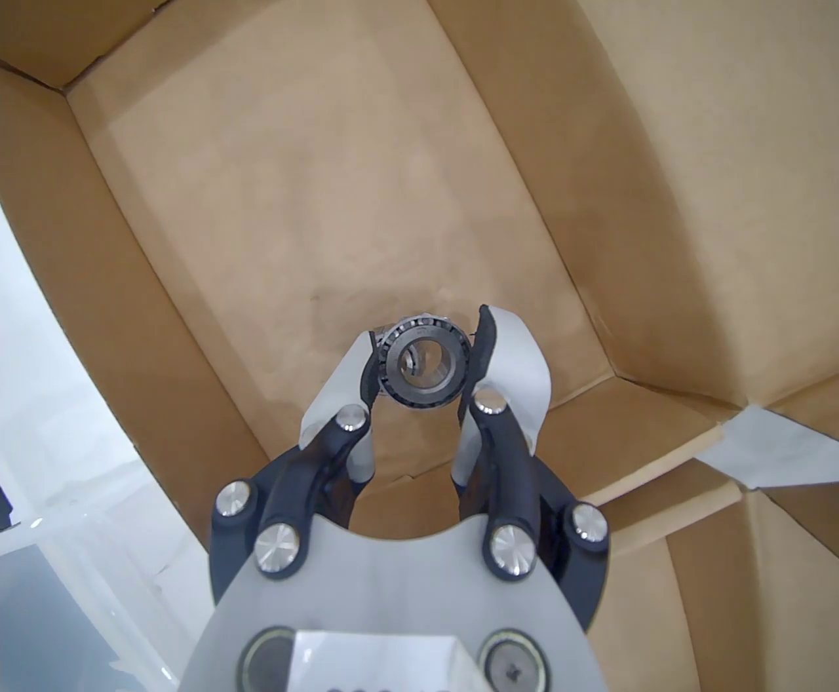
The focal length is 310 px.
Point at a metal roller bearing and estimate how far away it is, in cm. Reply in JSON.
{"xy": [406, 361], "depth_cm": 13.7}
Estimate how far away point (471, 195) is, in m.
0.16
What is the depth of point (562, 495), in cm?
7.4
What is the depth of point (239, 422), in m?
0.18
